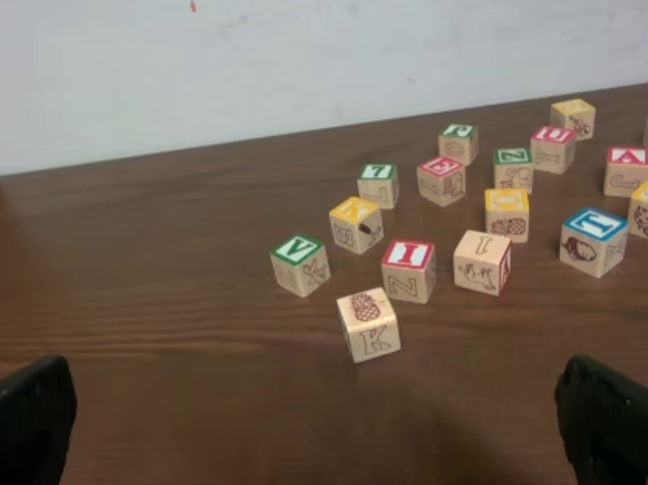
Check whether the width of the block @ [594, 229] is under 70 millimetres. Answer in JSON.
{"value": true}
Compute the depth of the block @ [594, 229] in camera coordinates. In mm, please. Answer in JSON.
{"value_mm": 325}
